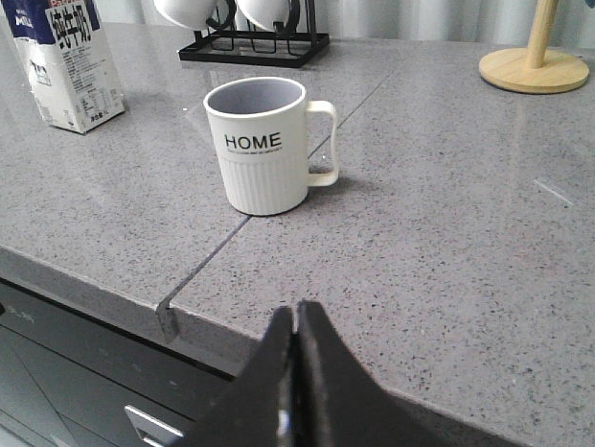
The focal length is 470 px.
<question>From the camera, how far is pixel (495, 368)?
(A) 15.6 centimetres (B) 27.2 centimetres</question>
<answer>B</answer>
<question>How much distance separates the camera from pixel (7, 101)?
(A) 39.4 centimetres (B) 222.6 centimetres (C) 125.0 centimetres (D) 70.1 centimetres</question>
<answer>D</answer>
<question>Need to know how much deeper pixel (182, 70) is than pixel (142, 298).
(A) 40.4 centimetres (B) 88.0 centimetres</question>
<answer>A</answer>
